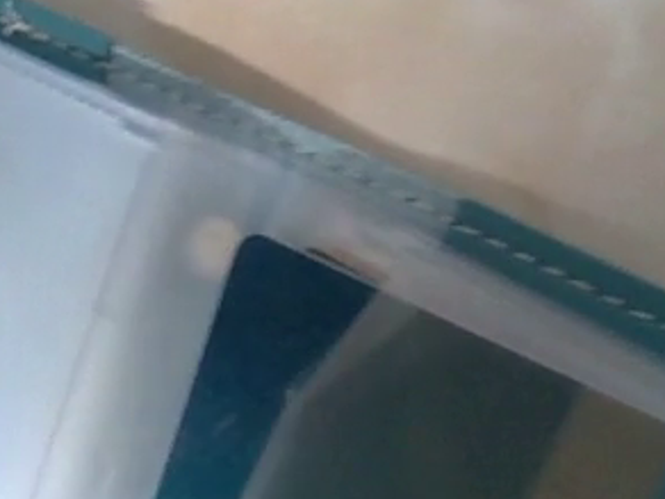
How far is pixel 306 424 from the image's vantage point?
0.290ft

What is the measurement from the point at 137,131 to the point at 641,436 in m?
0.06

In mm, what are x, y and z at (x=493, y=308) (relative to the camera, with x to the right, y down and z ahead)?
(14, 5, 82)

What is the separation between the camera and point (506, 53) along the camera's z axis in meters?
0.09

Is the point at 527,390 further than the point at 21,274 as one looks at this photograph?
No

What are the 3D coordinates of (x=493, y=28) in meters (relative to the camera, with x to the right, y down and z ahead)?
(0.016, -0.022, 0.093)

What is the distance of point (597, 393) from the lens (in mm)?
79

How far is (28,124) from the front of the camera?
0.10 meters

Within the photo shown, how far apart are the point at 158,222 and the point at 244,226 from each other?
1.1 centimetres

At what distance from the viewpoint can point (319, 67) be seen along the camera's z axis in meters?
0.10

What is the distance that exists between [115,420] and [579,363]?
0.165 feet

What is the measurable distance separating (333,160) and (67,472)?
4.7cm

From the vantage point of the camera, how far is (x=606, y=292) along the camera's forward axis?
0.08m

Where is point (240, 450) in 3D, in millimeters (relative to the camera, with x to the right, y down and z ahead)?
(-10, 21, 91)

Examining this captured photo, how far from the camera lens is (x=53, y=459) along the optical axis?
10.1cm

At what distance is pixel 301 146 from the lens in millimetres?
97

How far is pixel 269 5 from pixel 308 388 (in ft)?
0.14

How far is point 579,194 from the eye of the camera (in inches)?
3.59
